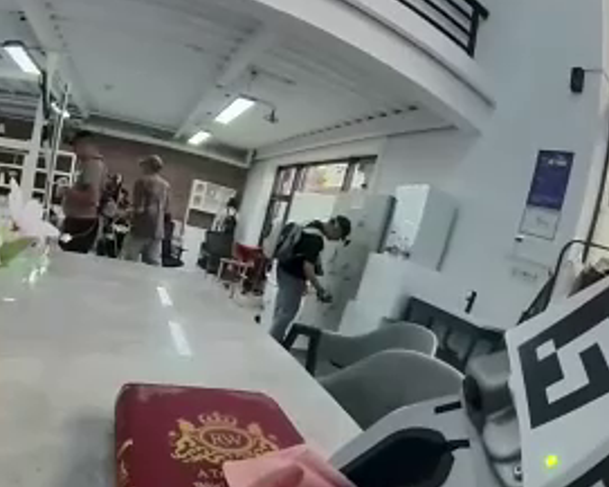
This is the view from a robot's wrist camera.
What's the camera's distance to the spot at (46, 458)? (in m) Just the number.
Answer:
0.17
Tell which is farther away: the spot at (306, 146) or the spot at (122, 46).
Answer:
spot at (306, 146)
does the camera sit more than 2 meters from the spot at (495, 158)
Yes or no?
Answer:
Yes
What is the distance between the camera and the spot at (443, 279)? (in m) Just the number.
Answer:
3.11
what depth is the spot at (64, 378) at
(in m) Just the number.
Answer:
0.29
